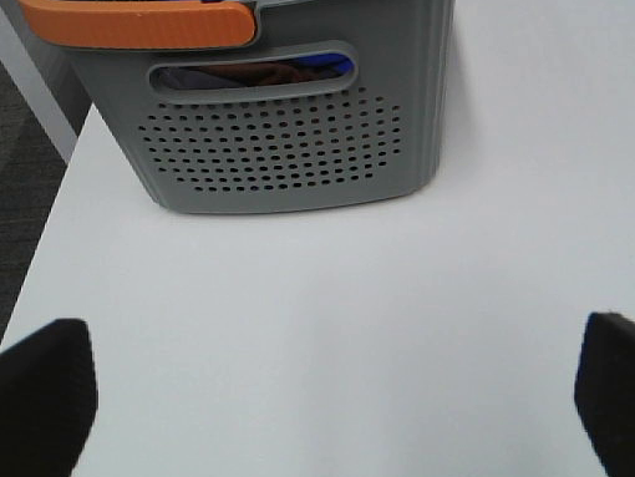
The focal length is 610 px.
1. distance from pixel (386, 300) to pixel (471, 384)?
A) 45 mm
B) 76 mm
B
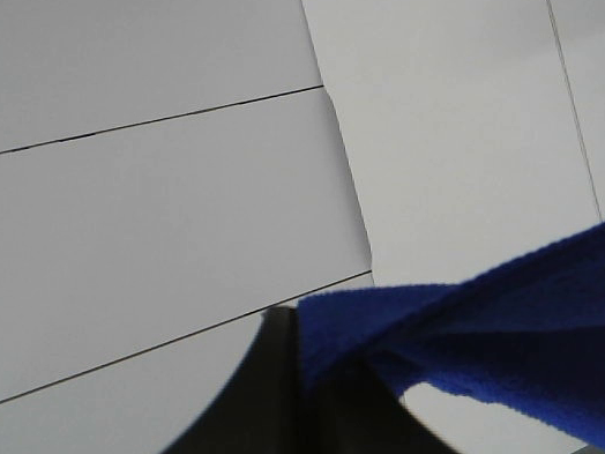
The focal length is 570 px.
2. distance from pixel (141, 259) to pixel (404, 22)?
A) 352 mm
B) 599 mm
B
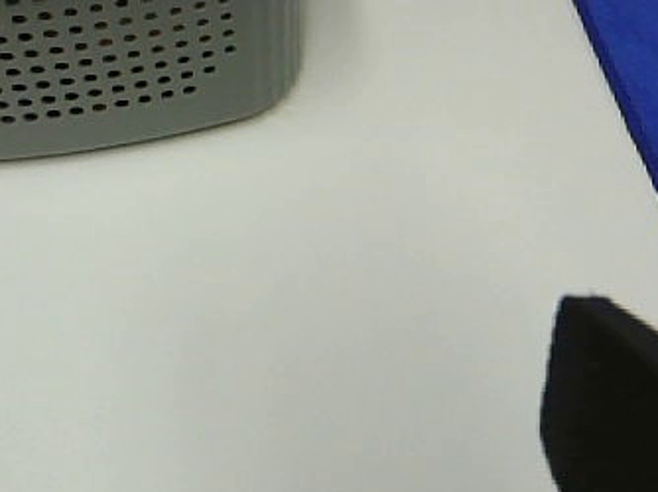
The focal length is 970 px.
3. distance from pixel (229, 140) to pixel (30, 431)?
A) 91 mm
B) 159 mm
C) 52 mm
B
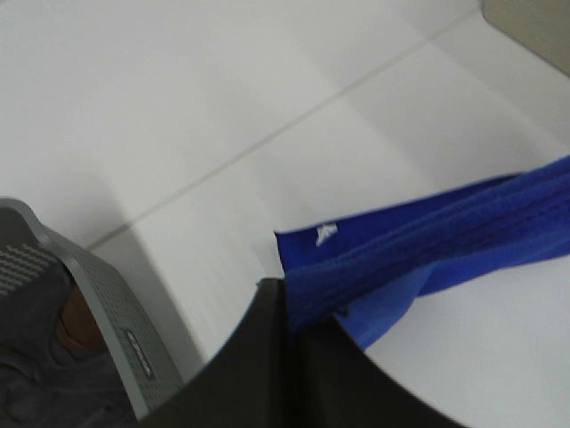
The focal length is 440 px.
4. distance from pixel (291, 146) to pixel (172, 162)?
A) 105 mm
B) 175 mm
B
